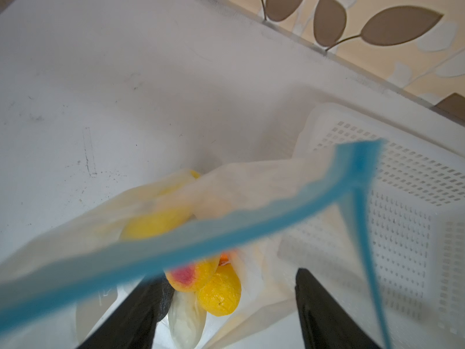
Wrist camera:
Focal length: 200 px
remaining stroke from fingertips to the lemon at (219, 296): 77 mm
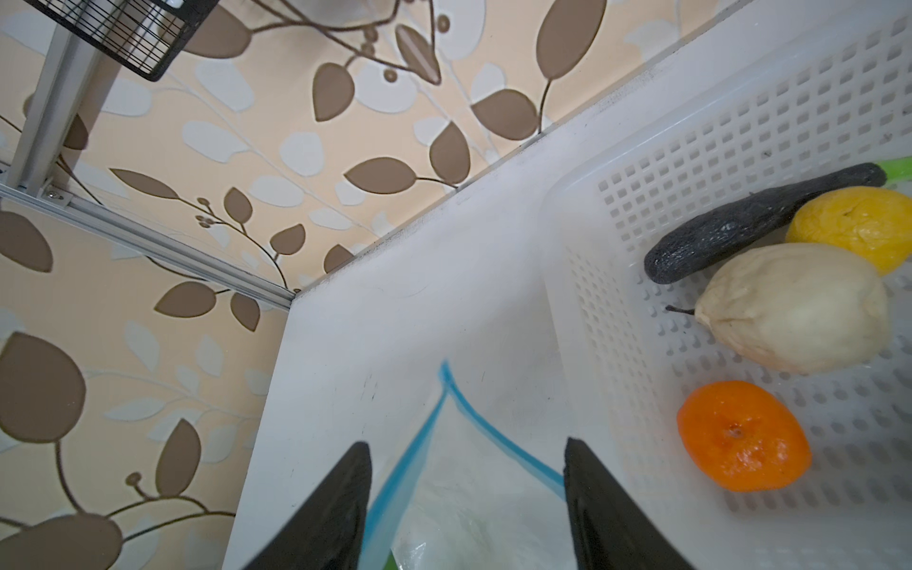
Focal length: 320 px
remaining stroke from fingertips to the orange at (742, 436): 58 mm
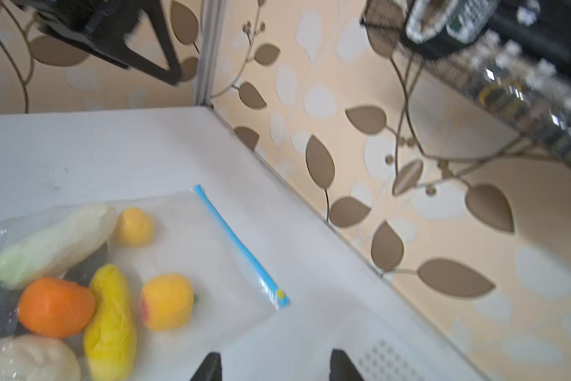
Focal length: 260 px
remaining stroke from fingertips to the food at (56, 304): 119 mm
